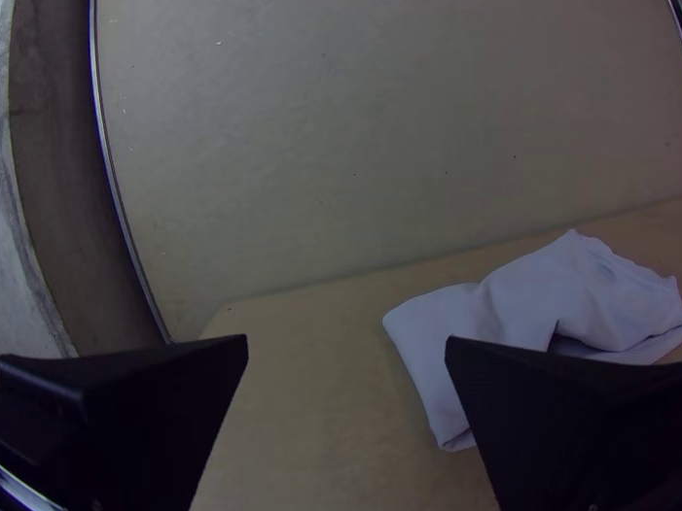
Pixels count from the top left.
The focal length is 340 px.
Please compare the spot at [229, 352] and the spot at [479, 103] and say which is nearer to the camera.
spot at [229, 352]
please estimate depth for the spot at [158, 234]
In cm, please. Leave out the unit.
57.4
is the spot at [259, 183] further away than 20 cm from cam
yes
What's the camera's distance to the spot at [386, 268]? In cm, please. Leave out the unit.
59.1
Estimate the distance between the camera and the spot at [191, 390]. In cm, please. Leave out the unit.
6.8
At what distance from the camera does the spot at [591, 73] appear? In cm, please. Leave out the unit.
47.0
